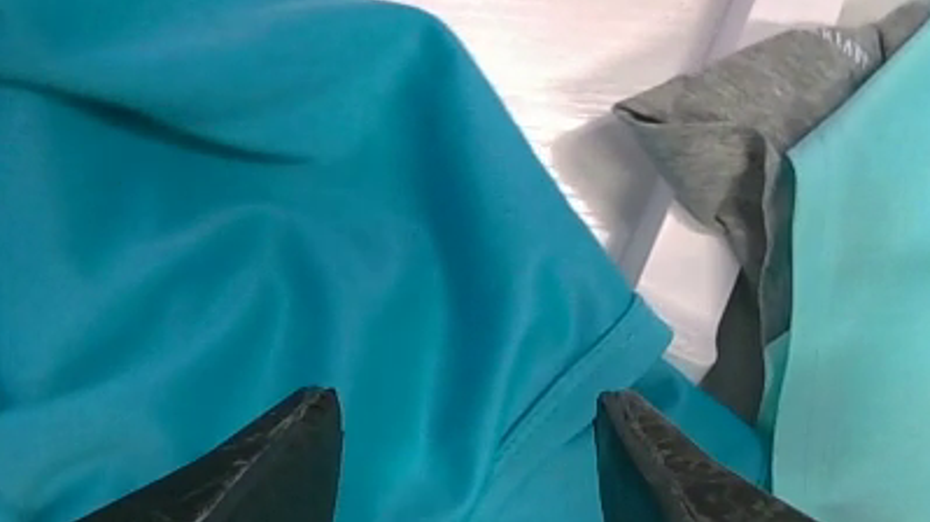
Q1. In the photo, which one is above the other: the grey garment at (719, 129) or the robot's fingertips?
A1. the grey garment at (719, 129)

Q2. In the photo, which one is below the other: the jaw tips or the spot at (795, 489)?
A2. the spot at (795, 489)

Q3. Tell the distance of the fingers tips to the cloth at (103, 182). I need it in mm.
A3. about 97 mm

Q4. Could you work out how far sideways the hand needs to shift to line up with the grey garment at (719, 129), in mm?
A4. 66 mm right

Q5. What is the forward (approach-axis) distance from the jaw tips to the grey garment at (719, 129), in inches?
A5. about 4.5 in

